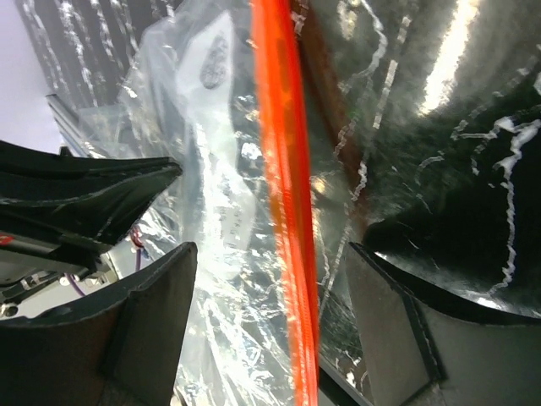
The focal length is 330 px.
Identify whichever of pixel <285, 134> and pixel <362, 16> lies farther from the camera. -> Pixel <285, 134> is the more distant one.
Verify: pixel <66, 79> has smaller depth from the camera than pixel <117, 298>. -> No.
Along the viewing direction, how far away is pixel <300, 186>? -> The depth is 5.5 in.
nearer the camera? pixel <402, 35> or pixel <190, 38> -> Pixel <402, 35> is in front.
Please give distance of pixel <362, 16> from pixel <190, 38>. -> It comes to 4.4 in.
What's the straight distance from pixel <300, 186> over to pixel <66, 79>? -> roughly 17.3 in
